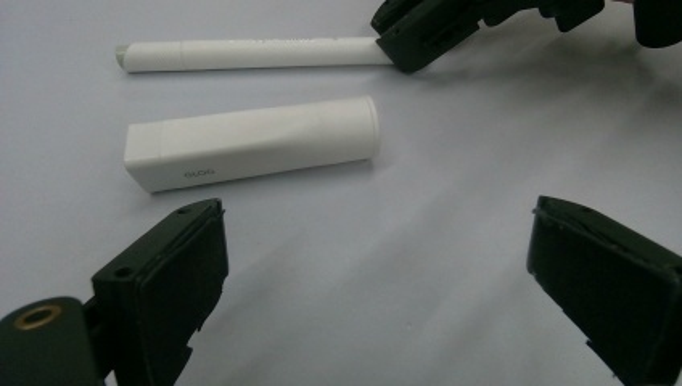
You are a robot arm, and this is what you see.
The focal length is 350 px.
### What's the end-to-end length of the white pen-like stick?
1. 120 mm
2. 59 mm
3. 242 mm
1

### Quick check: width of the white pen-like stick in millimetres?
11 mm

